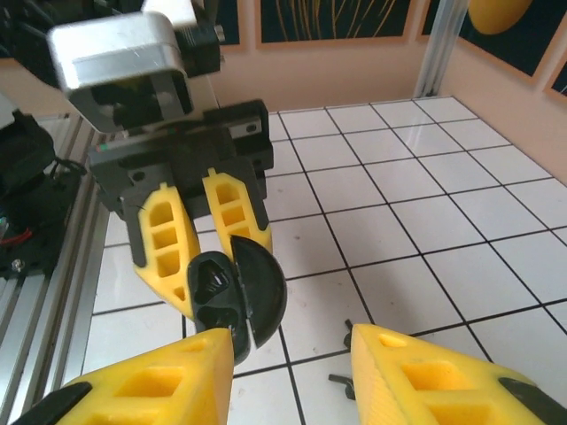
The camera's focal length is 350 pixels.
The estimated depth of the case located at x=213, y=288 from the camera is 5.8 in.
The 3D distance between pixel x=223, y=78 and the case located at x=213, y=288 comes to 25.7 in.
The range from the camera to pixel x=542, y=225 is 19.3 in.
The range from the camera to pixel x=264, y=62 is 28.0 in.
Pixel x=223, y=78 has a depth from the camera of 28.0 in.
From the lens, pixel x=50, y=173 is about 21.1 in away.
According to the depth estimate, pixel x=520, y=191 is 21.4 in from the camera.
